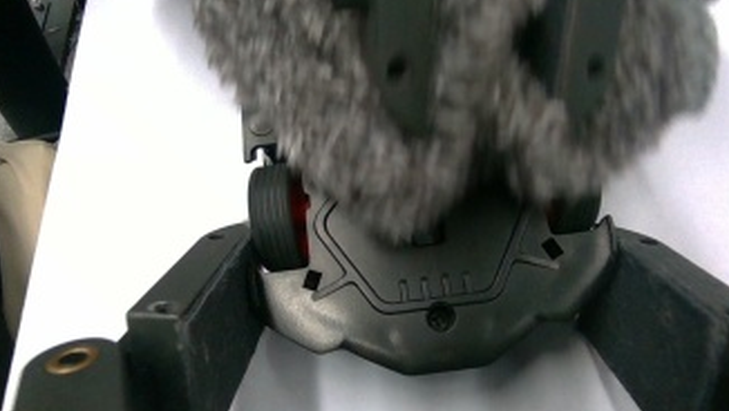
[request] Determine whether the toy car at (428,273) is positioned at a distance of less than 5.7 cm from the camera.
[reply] No
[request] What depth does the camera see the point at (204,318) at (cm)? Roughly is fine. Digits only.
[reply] 6
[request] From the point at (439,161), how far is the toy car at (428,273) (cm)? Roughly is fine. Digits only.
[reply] 2
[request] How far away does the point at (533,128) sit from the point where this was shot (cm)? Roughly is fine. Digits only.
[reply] 7
